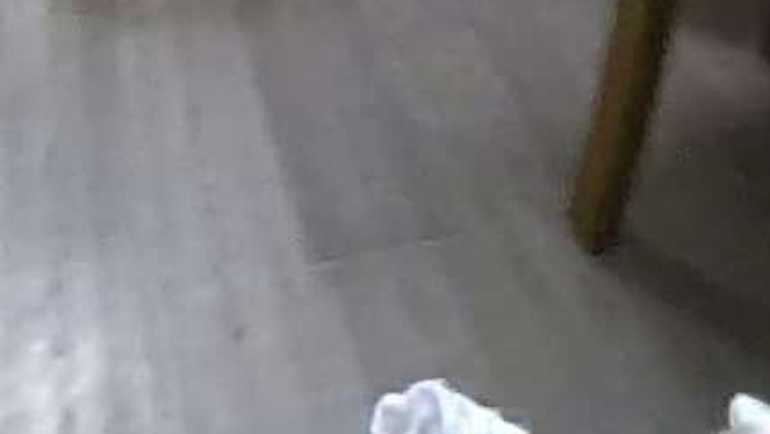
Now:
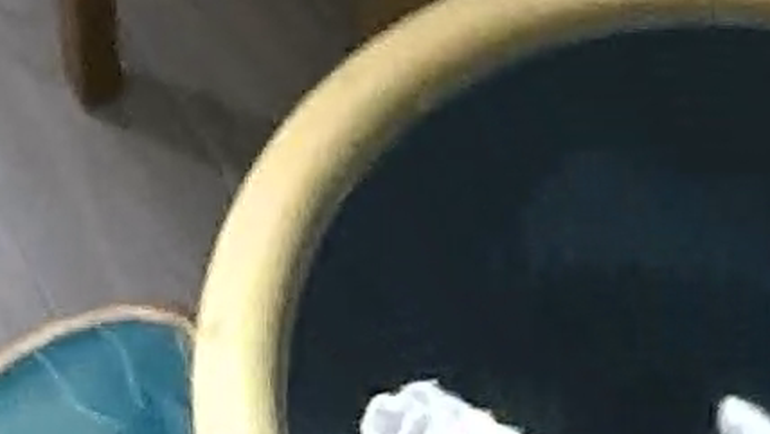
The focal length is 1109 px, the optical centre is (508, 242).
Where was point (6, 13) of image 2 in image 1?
[501, 152]
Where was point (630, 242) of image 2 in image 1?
out of view
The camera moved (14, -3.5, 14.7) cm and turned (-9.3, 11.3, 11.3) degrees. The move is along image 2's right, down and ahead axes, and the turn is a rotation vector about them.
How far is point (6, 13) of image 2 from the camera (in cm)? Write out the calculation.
Match in image 1: (501, 152)
Lens distortion: too large to triangulate
Depth by eye ~ 68.9 cm
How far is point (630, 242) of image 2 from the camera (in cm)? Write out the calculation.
Match in image 1: out of view, so can't triangulate
Depth by eye ~ 35.6 cm
